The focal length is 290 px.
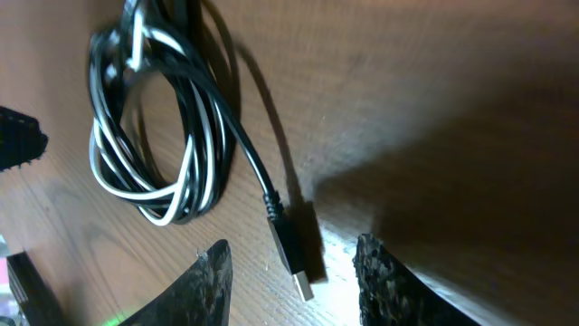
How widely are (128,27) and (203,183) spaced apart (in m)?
0.08

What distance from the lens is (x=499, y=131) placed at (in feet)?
0.25

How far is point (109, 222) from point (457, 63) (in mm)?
254

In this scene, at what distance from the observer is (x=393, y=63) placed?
0.09 metres

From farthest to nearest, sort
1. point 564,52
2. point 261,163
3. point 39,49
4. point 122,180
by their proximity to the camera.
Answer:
point 39,49
point 122,180
point 261,163
point 564,52

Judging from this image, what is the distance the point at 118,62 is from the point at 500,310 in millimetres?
179

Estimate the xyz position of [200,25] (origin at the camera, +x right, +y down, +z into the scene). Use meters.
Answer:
(-0.040, -0.063, 0.136)

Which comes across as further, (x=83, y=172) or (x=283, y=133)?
(x=83, y=172)

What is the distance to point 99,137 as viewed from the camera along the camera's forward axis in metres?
0.17

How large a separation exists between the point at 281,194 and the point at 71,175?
247mm

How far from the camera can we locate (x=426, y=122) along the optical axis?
0.09 meters

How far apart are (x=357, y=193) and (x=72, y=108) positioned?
0.26 m

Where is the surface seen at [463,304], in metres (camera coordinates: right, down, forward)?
(0.052, 0.042, 0.086)

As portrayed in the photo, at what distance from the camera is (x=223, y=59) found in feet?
0.43

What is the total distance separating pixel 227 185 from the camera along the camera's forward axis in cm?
14.1

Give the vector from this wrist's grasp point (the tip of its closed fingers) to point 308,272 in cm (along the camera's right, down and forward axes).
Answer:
(0.9, 1.0, 2.4)

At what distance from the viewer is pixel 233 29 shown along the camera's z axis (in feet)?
0.41

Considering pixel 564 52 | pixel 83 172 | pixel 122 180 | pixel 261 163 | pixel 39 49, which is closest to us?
pixel 564 52

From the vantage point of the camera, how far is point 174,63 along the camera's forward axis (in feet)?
0.41

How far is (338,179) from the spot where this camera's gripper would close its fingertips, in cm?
3.5

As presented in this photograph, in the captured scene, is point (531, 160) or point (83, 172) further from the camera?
point (83, 172)

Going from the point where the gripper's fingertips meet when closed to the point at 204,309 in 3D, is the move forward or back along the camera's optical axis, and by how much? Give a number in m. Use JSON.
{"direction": "back", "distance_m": 0.024}

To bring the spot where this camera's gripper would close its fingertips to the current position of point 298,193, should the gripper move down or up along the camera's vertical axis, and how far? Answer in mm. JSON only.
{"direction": "up", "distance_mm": 22}

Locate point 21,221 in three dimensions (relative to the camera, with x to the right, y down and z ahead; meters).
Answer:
(-0.392, 0.088, 0.429)

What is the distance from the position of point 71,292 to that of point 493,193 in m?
0.41

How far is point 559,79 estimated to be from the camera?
0.07 meters

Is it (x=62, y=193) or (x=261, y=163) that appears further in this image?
(x=62, y=193)
